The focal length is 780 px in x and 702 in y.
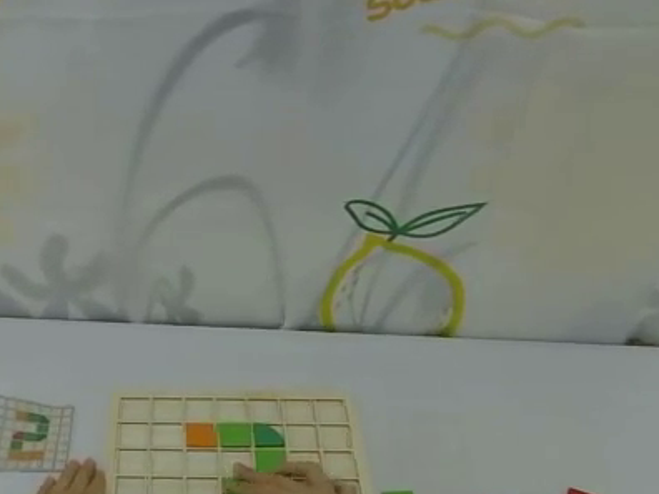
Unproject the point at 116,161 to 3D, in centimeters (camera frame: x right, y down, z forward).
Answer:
(-17.3, -7.8, 62.4)

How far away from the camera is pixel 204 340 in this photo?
758 mm

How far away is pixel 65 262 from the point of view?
0.689 m

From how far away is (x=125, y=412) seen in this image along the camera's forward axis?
26.52 inches

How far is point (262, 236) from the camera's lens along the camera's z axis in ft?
2.290

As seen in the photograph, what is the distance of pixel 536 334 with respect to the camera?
795 millimetres

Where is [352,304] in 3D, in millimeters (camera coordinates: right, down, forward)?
(19, 61, 765)

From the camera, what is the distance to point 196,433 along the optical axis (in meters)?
0.661

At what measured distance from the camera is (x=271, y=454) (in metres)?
0.646

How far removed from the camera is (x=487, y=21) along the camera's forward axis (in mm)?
577

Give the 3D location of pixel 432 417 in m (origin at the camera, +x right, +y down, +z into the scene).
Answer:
(0.086, 0.166, 0.707)

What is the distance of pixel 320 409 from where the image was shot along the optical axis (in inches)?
27.32
